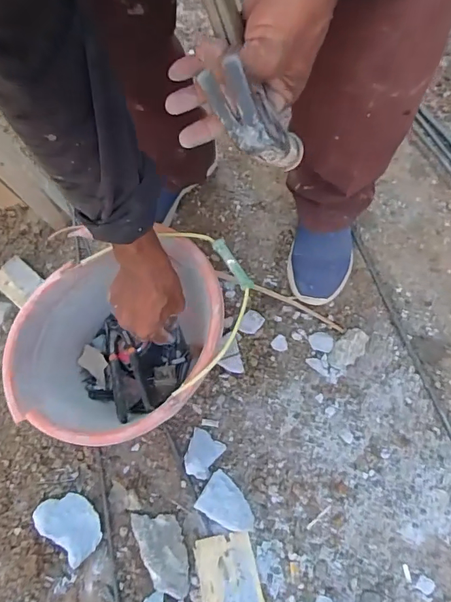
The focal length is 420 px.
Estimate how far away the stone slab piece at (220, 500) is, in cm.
63.1
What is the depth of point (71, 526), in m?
0.604
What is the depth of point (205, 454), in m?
0.642
